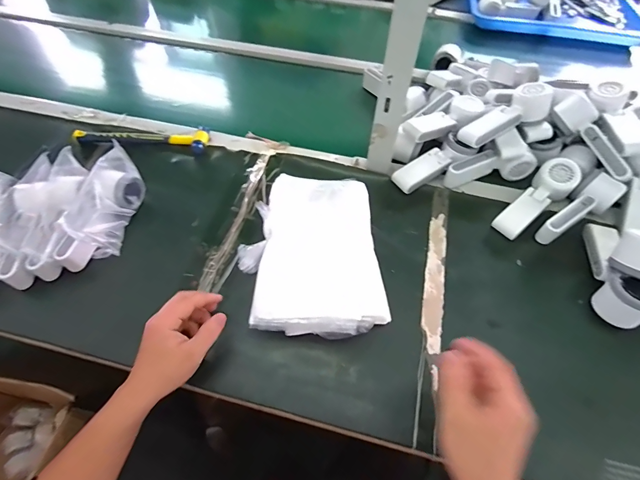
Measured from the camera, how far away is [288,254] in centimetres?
48.9

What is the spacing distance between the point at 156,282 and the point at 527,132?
697mm

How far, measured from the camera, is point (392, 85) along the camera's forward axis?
490mm

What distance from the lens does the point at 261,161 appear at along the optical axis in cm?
63.2

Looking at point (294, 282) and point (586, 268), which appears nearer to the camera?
point (294, 282)

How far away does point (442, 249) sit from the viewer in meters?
0.54

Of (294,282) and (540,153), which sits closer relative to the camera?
(294,282)

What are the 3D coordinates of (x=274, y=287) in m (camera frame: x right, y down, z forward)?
(-0.060, 0.062, 0.461)

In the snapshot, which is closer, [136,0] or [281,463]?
[281,463]

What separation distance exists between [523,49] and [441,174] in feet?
2.18

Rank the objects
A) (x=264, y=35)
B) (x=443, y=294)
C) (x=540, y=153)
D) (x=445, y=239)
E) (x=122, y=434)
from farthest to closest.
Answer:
(x=264, y=35), (x=540, y=153), (x=445, y=239), (x=443, y=294), (x=122, y=434)

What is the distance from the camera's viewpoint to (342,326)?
43.2 cm

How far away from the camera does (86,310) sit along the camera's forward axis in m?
0.56

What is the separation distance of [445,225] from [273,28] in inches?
71.48

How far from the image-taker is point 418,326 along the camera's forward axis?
1.549ft

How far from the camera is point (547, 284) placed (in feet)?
1.71

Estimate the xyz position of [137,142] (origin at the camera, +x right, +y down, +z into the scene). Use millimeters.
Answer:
(-334, -180, 644)

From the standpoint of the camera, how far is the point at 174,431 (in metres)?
0.56

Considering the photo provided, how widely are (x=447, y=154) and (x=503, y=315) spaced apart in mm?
282

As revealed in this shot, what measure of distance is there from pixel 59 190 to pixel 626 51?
1378 millimetres

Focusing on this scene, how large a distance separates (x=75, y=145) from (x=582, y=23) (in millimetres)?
1342

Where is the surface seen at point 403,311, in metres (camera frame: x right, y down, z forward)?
(0.115, 0.098, 0.483)

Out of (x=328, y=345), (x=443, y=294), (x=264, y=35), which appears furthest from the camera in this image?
(x=264, y=35)
